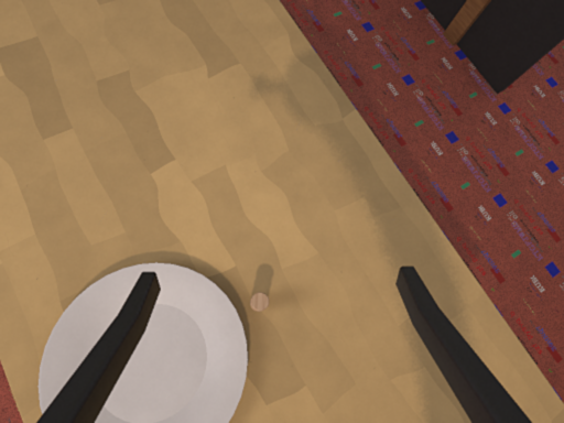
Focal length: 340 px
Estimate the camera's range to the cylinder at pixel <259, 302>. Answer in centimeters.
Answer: Close to 42cm.
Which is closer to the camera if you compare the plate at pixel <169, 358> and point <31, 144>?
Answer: Pretty sure it's the plate at pixel <169, 358>.
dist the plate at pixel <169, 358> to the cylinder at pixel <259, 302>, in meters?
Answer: ~0.14m
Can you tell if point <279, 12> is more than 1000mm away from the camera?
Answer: no
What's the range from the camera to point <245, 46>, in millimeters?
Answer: The camera is 581mm from point <245, 46>.
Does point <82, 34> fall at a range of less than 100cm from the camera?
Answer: yes
